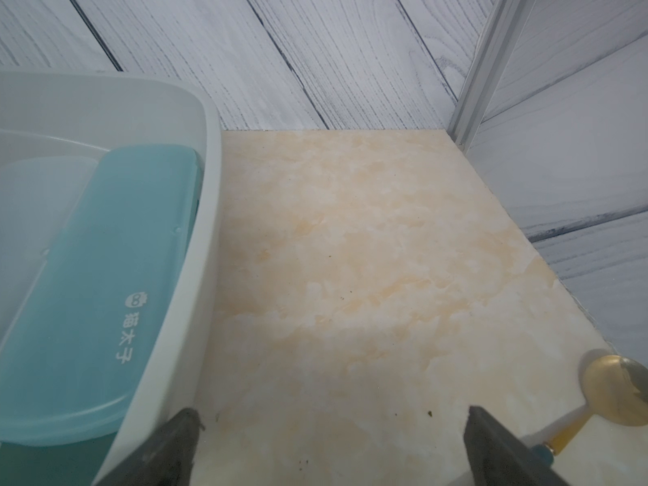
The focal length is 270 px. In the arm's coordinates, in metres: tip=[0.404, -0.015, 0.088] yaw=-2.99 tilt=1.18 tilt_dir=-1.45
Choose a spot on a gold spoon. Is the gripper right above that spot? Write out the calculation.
Gold spoon: at (622, 395)
Going straight down, the gripper lands at: (324, 445)
Offset right in the image ≈ 0.191 m
Offset up in the image ≈ 0.026 m
Image right, in the arm's axes = (cos(yaw), sin(yaw)) = (cos(-2.99), sin(-2.99)) = (-0.989, -0.151)
Image up, in the arm's axes = (-sin(yaw), cos(yaw)) = (0.151, -0.989)
Move = offset right · image right + offset up · image up = 0.191 · (-0.989, -0.151) + 0.026 · (0.151, -0.989) = (-0.185, -0.055) m
Target = tip + move = (0.404, -0.015) + (-0.185, -0.055) = (0.219, -0.070) m
Length of the move = √((-0.185)² + (-0.055)²) = 0.193 m
Lined up (within 0.02 m)? 0.193 ≥ 0.02, so no
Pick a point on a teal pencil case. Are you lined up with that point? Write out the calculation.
Teal pencil case: at (88, 302)
Going straight down, the gripper lands at: (324, 445)
Offset right in the image ≈ -0.129 m
Offset up in the image ≈ 0.050 m
Image right, in the arm's axes = (cos(yaw), sin(yaw)) = (cos(-2.99), sin(-2.99)) = (-0.989, -0.151)
Image up, in the arm's axes = (-sin(yaw), cos(yaw)) = (0.151, -0.989)
Move = offset right · image right + offset up · image up = -0.129 · (-0.989, -0.151) + 0.050 · (0.151, -0.989) = (0.135, -0.030) m
Target = tip + move = (0.404, -0.015) + (0.135, -0.030) = (0.539, -0.045) m
Length of the move = √(0.135² + (-0.030)²) = 0.138 m
Lined up (within 0.02 m)? 0.138 ≥ 0.02, so no
